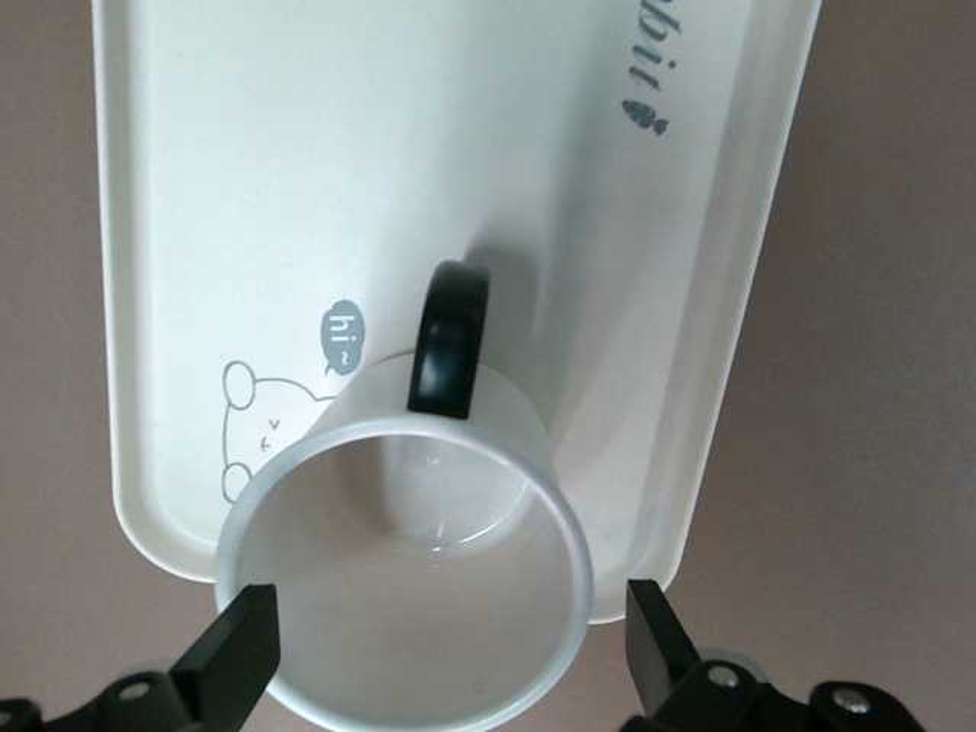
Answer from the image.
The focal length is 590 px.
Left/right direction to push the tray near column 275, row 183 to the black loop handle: right.
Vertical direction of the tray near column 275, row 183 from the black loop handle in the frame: up
